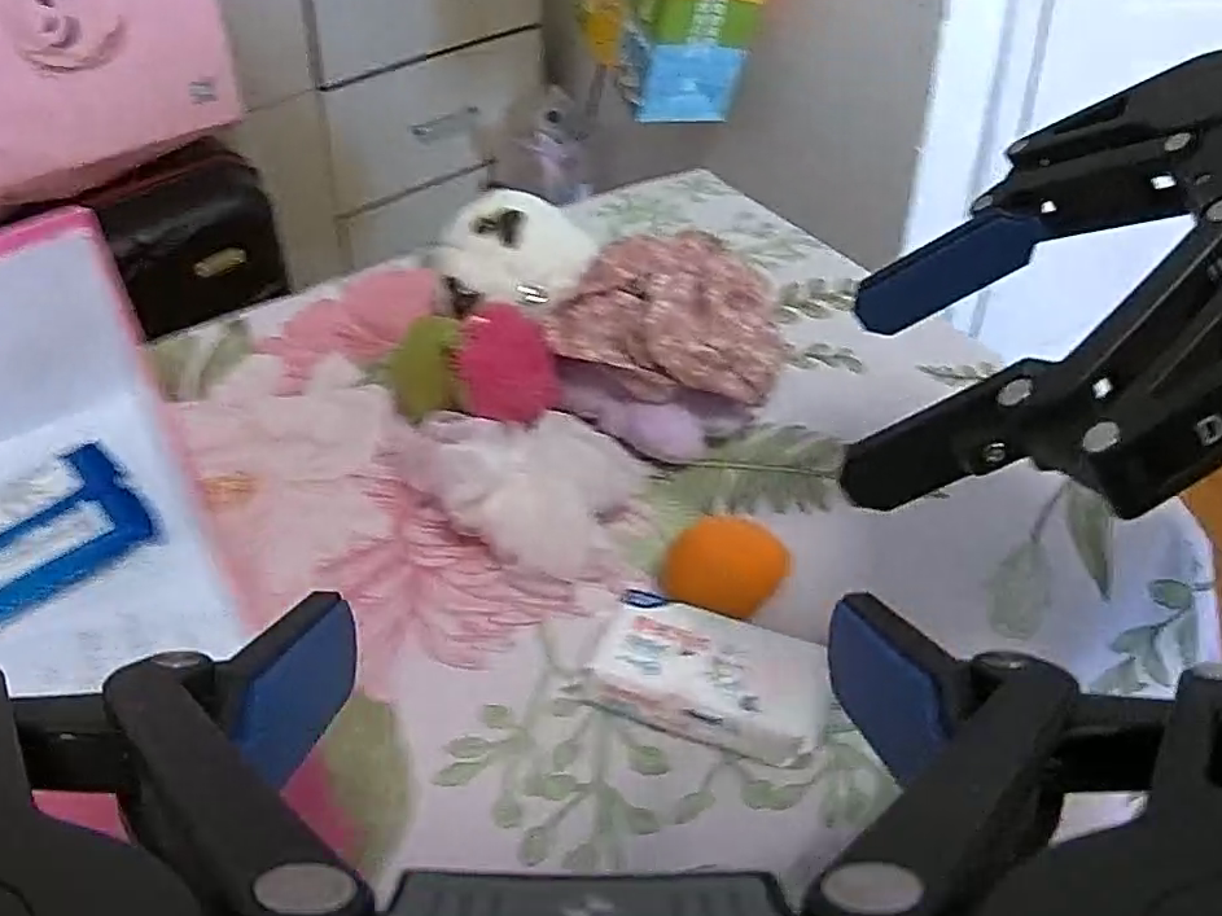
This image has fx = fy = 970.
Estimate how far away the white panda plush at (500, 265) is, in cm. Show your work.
Actual span ~ 7.1 cm
Edges: (456, 313), (556, 207)
Span in the image = sqrt((556 - 456)**2 + (313 - 207)**2) = 146 px
Depth = focal length * actual span / span in the image = 970 * 7.1 / 146 = 47.2 cm
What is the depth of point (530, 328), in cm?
41.6
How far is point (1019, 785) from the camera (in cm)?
7.4
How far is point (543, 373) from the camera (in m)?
0.403
